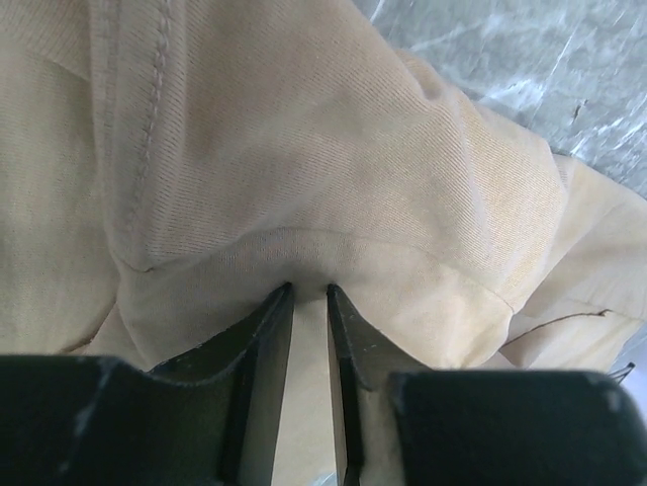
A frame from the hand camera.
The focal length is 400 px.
Question: camera to the spot at pixel x=155, y=65 distance pls
Answer: About 0.086 m.

Question: ok so the spot at pixel x=174, y=186 and the spot at pixel x=525, y=92, which one is further away from the camera in this shot
Answer: The spot at pixel x=525, y=92.

Question: the camera and the spot at pixel x=300, y=95 more than 0.062 m apart?
Answer: Yep.

